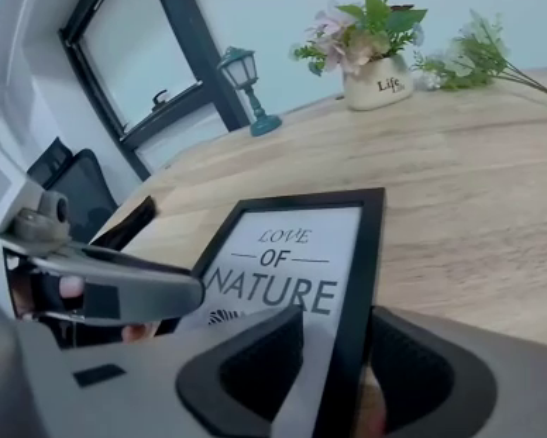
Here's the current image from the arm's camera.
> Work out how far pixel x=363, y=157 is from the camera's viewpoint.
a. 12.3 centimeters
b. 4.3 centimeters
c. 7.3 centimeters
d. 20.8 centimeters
d
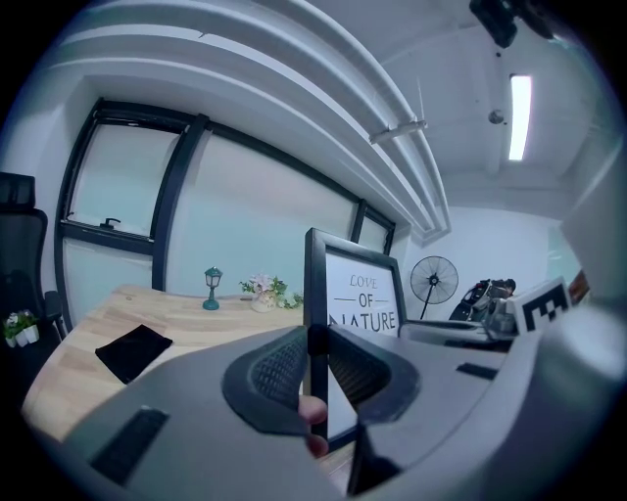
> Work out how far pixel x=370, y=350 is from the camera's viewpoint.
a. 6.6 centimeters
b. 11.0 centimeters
a
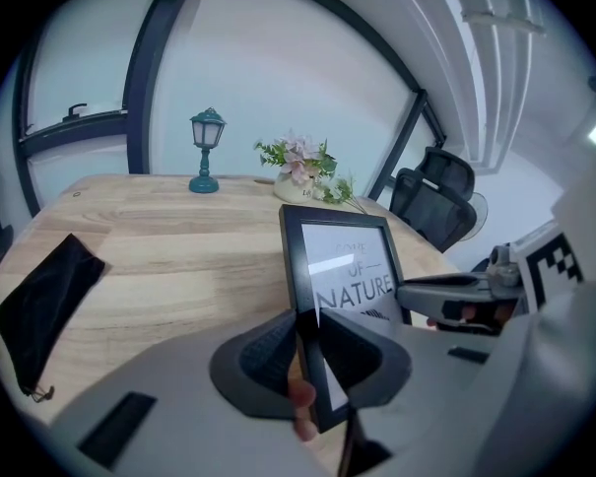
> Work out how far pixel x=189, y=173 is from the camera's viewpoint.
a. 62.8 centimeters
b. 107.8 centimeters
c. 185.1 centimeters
a
